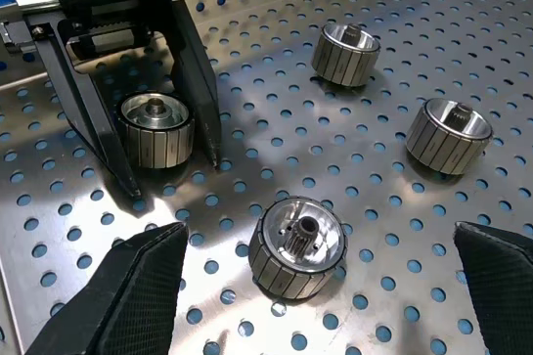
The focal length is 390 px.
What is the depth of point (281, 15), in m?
0.264
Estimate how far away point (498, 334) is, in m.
0.082
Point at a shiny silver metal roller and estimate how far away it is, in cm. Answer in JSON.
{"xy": [450, 134], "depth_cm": 17.6}
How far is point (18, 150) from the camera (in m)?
0.188
